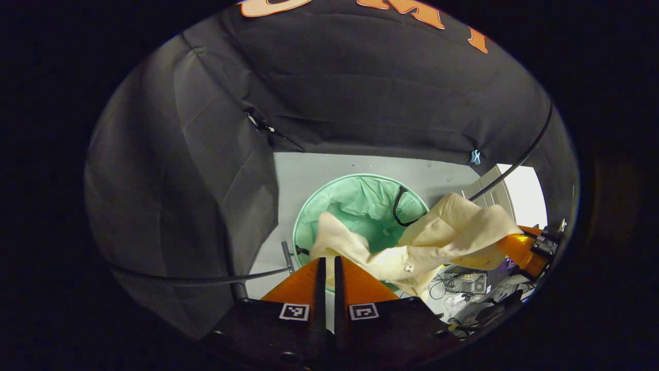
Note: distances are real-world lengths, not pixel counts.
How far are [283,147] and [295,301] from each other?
958mm

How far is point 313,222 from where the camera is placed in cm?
44.5

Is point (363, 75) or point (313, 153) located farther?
point (313, 153)

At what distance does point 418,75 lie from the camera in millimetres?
463

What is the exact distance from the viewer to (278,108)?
691 millimetres

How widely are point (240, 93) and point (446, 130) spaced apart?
3.534 feet

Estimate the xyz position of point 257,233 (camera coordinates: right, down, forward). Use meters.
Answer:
(-0.371, 0.275, 0.772)

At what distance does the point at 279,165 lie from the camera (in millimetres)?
954

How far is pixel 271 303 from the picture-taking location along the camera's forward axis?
70 millimetres

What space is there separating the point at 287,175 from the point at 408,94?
805 millimetres

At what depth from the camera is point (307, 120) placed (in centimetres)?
76.1

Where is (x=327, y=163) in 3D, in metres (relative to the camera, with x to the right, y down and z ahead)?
(-0.007, -0.152, 0.948)

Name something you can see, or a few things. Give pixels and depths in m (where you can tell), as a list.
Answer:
- green laundry hamper (360, 198): 0.545 m
- cream garment (437, 242)

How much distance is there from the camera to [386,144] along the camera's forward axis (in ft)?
2.920

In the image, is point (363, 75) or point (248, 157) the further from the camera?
point (248, 157)

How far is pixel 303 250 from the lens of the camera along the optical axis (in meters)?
0.352

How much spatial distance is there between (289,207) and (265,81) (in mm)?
726

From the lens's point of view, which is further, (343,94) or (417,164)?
(417,164)
